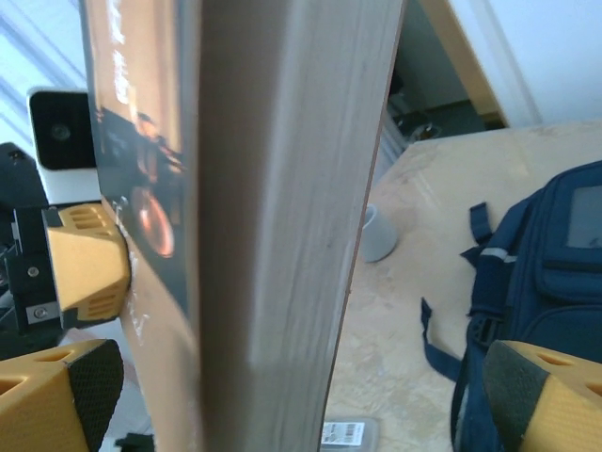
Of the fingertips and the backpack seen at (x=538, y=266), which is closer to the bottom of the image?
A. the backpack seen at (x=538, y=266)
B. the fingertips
B
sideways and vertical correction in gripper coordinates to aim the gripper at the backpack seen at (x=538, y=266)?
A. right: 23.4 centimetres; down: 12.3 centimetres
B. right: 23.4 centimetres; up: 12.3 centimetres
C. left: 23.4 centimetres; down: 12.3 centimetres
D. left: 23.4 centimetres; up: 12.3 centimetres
A
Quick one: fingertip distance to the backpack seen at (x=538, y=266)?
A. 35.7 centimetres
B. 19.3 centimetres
A
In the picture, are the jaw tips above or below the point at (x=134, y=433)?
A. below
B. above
B
